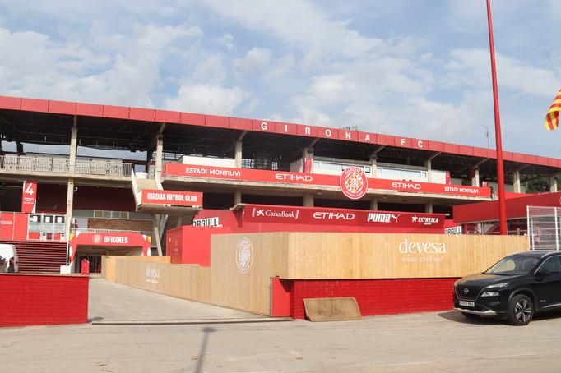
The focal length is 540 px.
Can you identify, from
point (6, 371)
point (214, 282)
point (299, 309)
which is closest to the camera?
point (6, 371)

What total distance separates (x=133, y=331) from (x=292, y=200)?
43885 mm

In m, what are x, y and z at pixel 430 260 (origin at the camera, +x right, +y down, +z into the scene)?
(4.30, 2.14, 15.77)

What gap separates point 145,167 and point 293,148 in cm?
1494

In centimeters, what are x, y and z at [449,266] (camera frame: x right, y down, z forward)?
(493, 234, 1606)

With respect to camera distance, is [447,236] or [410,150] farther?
[410,150]

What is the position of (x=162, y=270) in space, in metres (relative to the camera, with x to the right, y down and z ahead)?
(-5.40, 3.86, 24.78)

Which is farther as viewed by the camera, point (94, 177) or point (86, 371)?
point (94, 177)

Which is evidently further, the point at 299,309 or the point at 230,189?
the point at 230,189

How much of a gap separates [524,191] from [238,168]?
40.8m

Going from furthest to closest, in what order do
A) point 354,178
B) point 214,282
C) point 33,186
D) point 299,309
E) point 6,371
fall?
point 33,186, point 354,178, point 214,282, point 299,309, point 6,371

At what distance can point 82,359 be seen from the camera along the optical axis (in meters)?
8.66

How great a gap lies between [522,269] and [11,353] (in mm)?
11428

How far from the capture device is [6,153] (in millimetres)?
49590

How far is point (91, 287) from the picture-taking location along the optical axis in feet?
89.9

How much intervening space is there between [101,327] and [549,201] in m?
27.9

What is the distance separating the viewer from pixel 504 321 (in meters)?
13.4

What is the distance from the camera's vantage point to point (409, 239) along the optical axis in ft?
50.8

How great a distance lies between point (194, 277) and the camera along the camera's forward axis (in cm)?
2063

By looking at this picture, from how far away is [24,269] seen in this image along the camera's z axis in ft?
110

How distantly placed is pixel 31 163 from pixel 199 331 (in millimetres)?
35262

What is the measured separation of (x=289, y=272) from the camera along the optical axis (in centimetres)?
1381

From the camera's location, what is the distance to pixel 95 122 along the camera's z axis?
150ft
